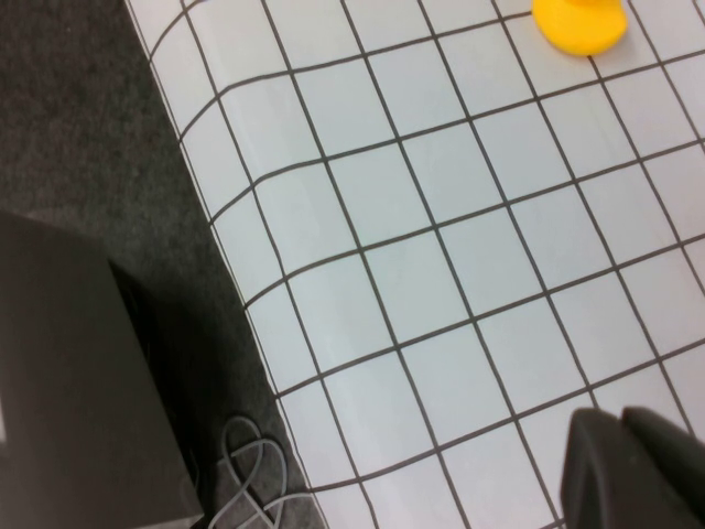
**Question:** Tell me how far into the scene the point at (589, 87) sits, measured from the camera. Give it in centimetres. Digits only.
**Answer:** 36.6

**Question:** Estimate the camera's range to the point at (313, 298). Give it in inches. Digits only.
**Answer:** 12.5

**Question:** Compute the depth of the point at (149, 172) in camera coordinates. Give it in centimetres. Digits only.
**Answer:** 84.7

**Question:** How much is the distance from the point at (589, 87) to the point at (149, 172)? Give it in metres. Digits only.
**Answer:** 0.614

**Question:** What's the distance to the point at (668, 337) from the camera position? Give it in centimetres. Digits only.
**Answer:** 34.2

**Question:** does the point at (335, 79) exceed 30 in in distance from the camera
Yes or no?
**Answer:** no

